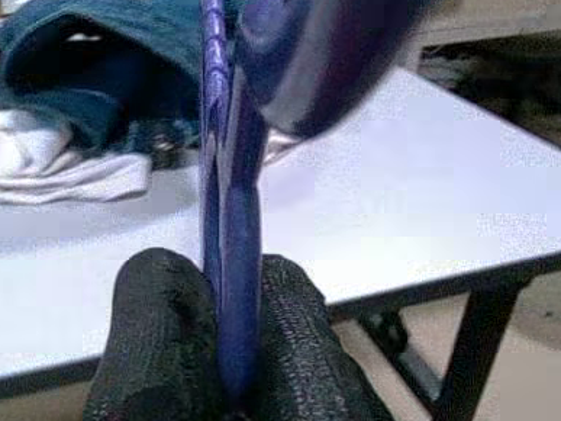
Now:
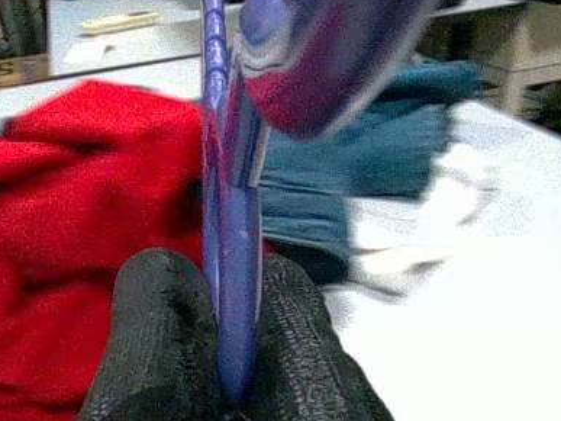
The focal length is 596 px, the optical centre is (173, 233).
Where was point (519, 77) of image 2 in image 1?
[418, 39]
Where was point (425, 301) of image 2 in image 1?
[285, 170]
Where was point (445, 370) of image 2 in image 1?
[289, 208]
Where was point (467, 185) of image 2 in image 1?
hidden
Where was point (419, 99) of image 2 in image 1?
hidden
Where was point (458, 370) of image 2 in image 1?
[298, 208]
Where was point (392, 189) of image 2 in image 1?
hidden
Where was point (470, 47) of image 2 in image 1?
hidden
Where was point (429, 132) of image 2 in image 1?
hidden
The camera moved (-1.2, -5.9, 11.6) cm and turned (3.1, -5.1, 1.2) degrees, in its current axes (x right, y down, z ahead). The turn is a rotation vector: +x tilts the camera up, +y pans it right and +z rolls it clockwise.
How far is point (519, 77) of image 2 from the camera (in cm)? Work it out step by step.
Same point in image 1: (418, 39)
Lens distortion: small
Without the rotation = (418, 39) rotated by (-3.1, 5.1, -1.2) degrees = (474, 61)
Disparity in x = 474 − 519 = -45 px
Pixels from centre = 474 − 173 = 301 px
Depth = (focal length × move right − pixels from centre × move ahead) ÷ disparity = (596 × (-1.2) − 301 × 11.6) ÷ (-45) = (-715.2 − 3491.6) ÷ (-45) = -4206.8 ÷ (-45) = 93.5 cm
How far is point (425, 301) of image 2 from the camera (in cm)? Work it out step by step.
Same point in image 1: (285, 170)
Lens distortion: small
Without the rotation = (285, 170) rotated by (-3.1, 5.1, -1.2) degrees = (339, 199)
Disparity in y = 199 − 301 = -102 px
Pixels from centre = 199 − 233 = -34 px
Depth = (focal length × move down − pixels from centre × move ahead) ÷ disparity = (596 × (-5.9) − (-34) × 11.6) ÷ (-102) = (-3516.4 − (-394.4)) ÷ (-102) = -3122 ÷ (-102) = 30.6 cm
